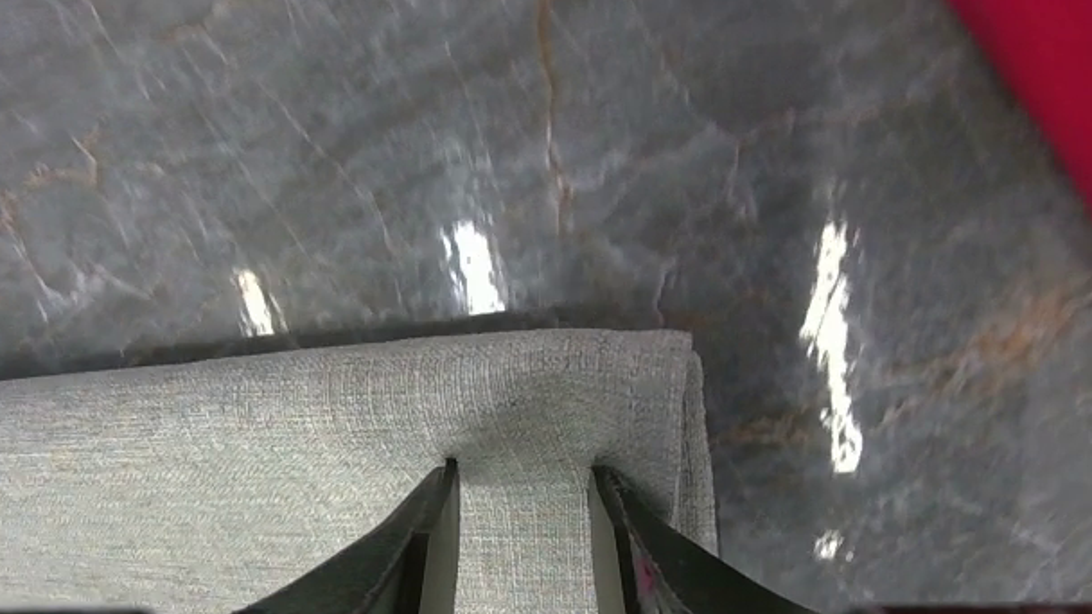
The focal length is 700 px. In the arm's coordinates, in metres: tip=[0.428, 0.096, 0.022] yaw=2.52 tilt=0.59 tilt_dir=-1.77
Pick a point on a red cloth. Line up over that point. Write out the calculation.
Red cloth: pixel (1037, 9)
Spot straight below the gripper: (528, 478)
Gap right in the image ≈ 0.074 m
Gap up in the image ≈ 0.085 m
Image right, in the arm's axes = (cos(yaw), sin(yaw)) = (cos(2.52), sin(2.52)) = (-0.813, 0.582)
Image up, in the arm's axes = (-sin(yaw), cos(yaw)) = (-0.582, -0.813)
Move = gap right * image right + gap up * image up = 0.074 * (-0.813, 0.582) + 0.085 * (-0.582, -0.813) = (-0.110, -0.026) m
New position = tip + move = (0.428, 0.096) + (-0.110, -0.026) = (0.318, 0.070) m
Distance to move = sqrt((-0.110)^2 + (-0.026)^2) = 0.113 m
Lined up to begin with (within 0.02 m)? 0.113 >= 0.02, so no
